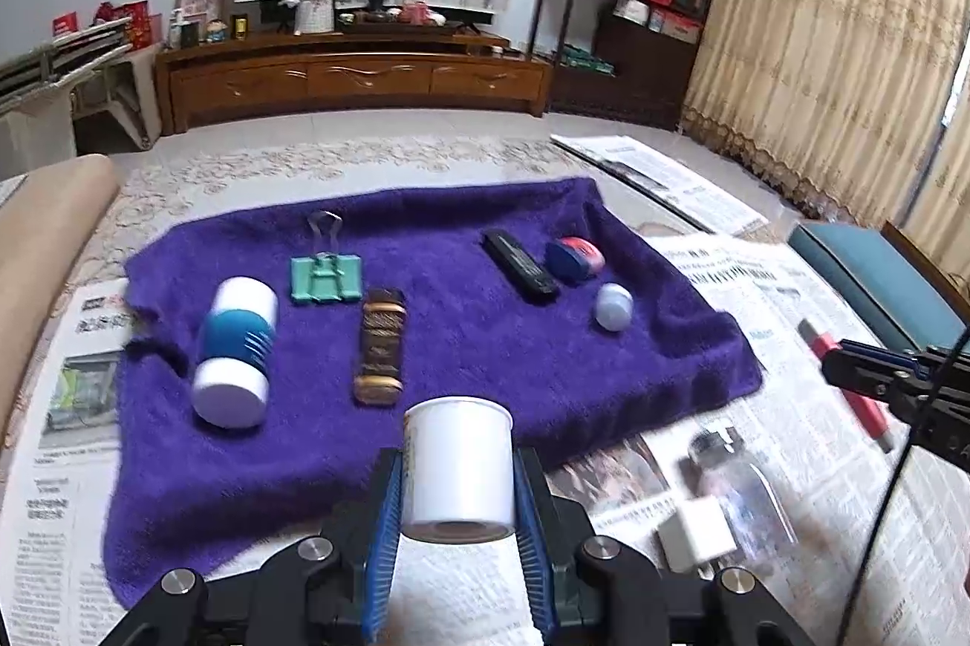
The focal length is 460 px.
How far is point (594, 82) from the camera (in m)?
2.084
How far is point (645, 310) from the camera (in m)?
0.298
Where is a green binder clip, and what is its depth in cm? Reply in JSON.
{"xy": [324, 278], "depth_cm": 26.7}
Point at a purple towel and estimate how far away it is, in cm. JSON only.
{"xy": [200, 492], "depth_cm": 14.4}
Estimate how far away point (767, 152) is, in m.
1.929
